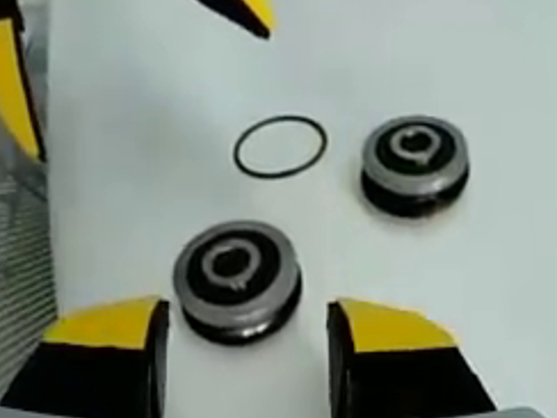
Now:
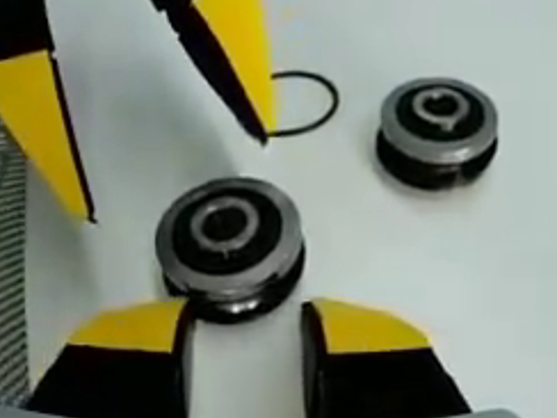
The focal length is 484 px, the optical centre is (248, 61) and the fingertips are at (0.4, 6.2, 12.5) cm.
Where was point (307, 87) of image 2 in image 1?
[297, 130]
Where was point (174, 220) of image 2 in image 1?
[188, 260]
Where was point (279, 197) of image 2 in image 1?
[277, 235]
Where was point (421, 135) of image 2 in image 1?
[399, 171]
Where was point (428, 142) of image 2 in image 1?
[406, 177]
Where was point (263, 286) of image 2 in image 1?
[269, 313]
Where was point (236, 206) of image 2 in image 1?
[240, 247]
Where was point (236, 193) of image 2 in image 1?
[239, 234]
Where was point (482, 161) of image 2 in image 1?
[457, 188]
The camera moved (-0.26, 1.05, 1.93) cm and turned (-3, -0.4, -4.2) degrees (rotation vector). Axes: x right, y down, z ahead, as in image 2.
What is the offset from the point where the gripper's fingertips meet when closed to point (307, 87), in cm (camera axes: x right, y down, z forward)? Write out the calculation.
Same point in image 1: (297, 130)
Lens distortion: small
Without the rotation = (297, 130) rotated by (3, 0.4, 4.2) degrees = (296, 108)
Disparity in y = 108 - 87 = 21 px
Pixels from centre = 108 - 61 = 47 px
Depth = (focal length * move down - pixels from centre * move ahead) / disparity = (484 * 1.05 - 47 * 1.93) / 21 = (508.2 - 90.71) / 21 = 417.49 / 21 = 19.9 cm
Right of the camera = (x - centre x) * depth / focal length = (307 - 248) * 19.9 / 484 = 2.4 cm
Down from the camera = (y - centre y) * depth / focal length = (87 - 61) * 19.9 / 484 = 1.1 cm
From the fingertips = (right, down, depth) - fingertips = (2.4, 1.1, 19.9) - (0.4, 6.2, 12.5) = (2.0, -5.1, 7.4) cm
Between the fingers? no
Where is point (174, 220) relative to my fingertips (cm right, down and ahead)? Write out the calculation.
Same point in image 1: (188, 260)
Lens distortion: too large to triangulate
Estimated depth ~ 13.5 cm
Right of the camera ~ -2.2 cm
Down from the camera ~ 4.7 cm
From the fingertips = (right, down, depth) - fingertips = (-2.2, 4.7, 13.5) - (0.4, 6.2, 12.5) = (-2.6, -1.5, 1.0) cm
Between the fingers? maybe
